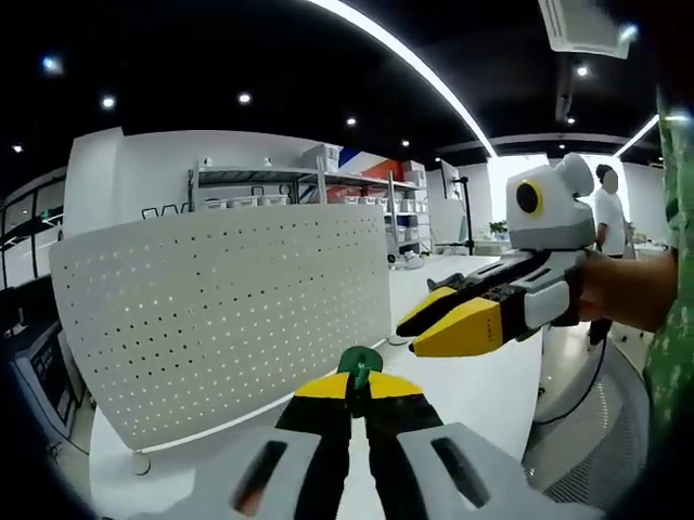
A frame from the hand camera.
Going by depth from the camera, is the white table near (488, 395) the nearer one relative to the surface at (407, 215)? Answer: yes
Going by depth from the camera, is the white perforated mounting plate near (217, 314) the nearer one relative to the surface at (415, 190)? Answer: yes
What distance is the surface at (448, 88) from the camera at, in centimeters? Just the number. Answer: 180.1
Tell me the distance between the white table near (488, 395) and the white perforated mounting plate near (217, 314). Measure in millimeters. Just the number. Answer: 496
